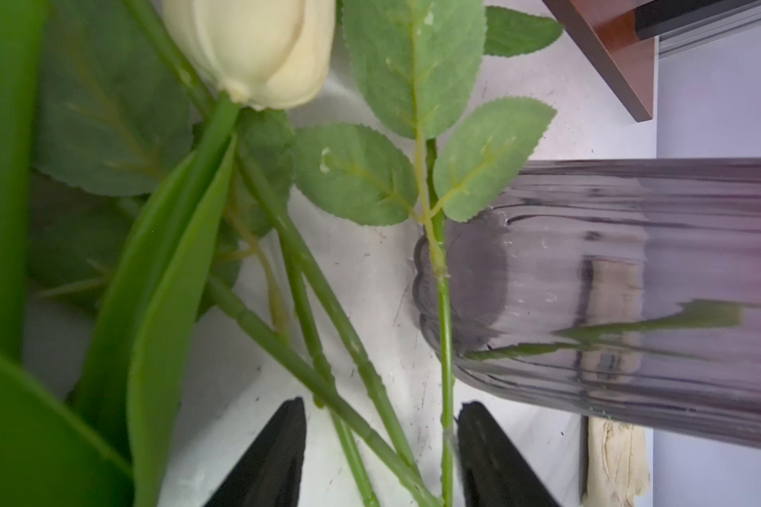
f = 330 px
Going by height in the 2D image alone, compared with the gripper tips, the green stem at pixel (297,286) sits higher.
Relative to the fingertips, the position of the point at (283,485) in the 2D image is lower.
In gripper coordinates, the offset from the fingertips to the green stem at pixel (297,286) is 31 millimetres to the left, 21 millimetres up and 31 millimetres forward.
